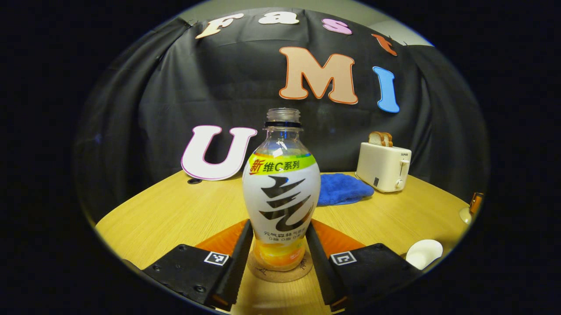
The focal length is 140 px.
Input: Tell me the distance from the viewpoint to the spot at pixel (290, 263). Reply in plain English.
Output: I'd say 0.118 m.
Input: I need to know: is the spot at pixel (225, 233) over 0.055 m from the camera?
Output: yes
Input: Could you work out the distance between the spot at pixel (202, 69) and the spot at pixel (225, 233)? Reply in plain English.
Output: 0.733 m
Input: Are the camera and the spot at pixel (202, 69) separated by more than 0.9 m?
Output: no
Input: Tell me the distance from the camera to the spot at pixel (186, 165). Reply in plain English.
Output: Roughly 0.453 m from the viewpoint.
